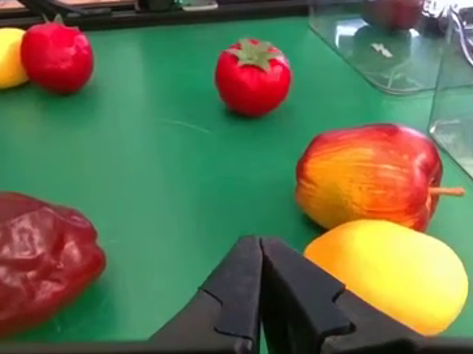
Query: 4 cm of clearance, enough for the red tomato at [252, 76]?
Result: no
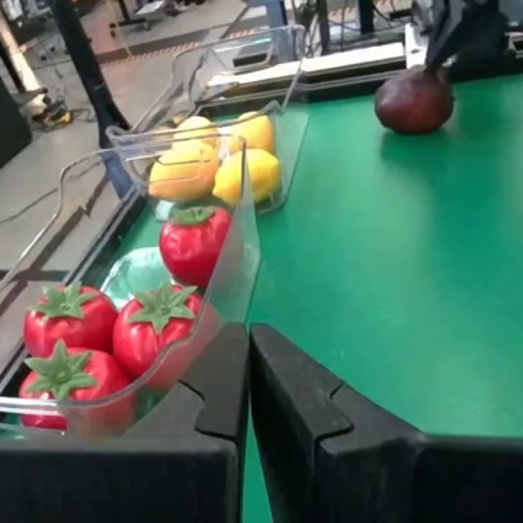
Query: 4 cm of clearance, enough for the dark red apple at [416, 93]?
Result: no
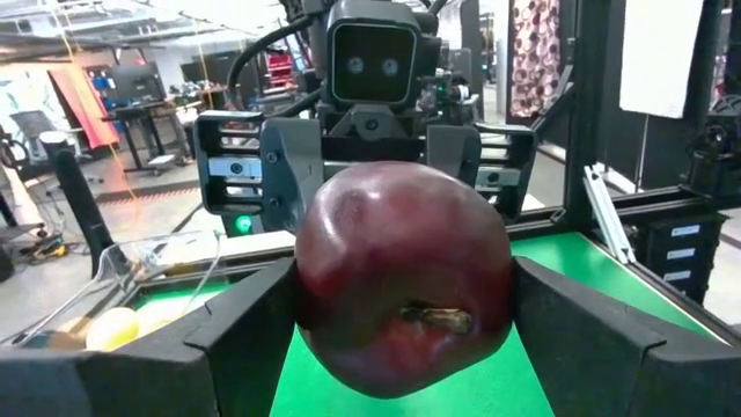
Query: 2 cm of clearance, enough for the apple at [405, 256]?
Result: no
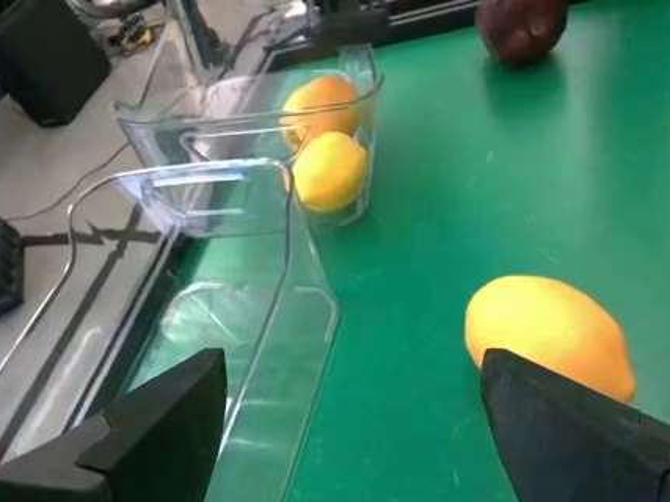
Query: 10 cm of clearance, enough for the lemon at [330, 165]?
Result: yes
